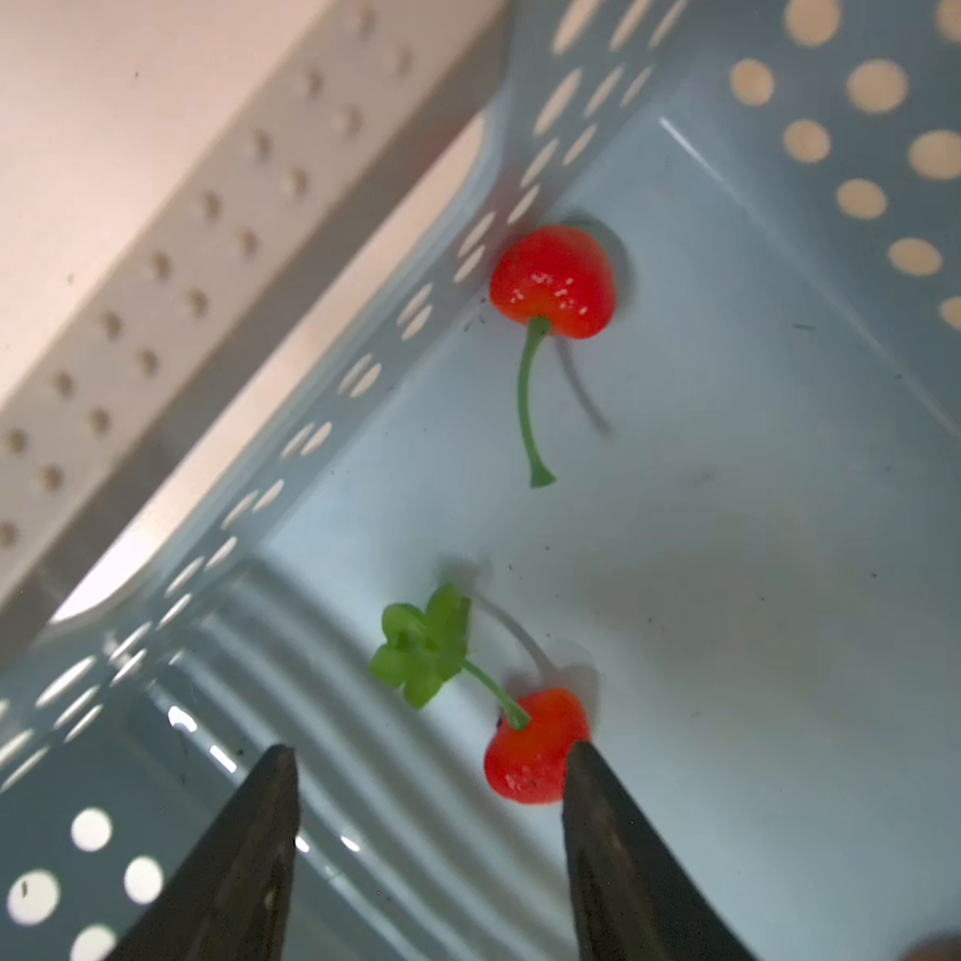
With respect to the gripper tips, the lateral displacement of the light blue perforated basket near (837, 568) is 10.5 centimeters to the right.
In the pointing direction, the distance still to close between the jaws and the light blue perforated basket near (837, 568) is 4.8 centimeters.
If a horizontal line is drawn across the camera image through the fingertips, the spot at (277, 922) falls below it.
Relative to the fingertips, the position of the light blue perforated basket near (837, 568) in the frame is higher.
